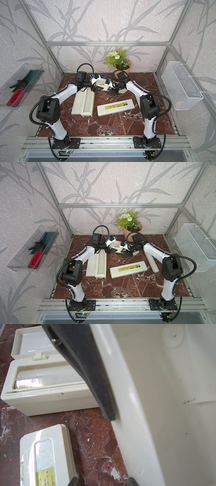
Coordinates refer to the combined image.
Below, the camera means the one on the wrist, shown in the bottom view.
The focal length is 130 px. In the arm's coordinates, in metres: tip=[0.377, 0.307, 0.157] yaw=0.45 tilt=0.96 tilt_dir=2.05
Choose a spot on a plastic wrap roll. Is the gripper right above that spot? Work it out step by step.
Plastic wrap roll: pixel (46, 376)
Spot straight below the gripper: (105, 482)
Offset right in the picture: about -0.110 m
Offset up in the picture: about 0.164 m
Picture right, in the arm's axes = (cos(yaw), sin(yaw)) = (cos(0.45), sin(0.45)) = (0.900, 0.435)
Picture up, in the arm's axes = (-sin(yaw), cos(yaw)) = (-0.435, 0.900)
Move = offset right * picture right + offset up * picture up = -0.110 * (0.900, 0.435) + 0.164 * (-0.435, 0.900) = (-0.170, 0.100) m
Target = tip + move = (0.377, 0.307) + (-0.170, 0.100) = (0.207, 0.407) m
Distance to move = sqrt((-0.170)^2 + 0.100^2) = 0.197 m
Lined up (within 0.02 m)? 0.197 >= 0.02, so no
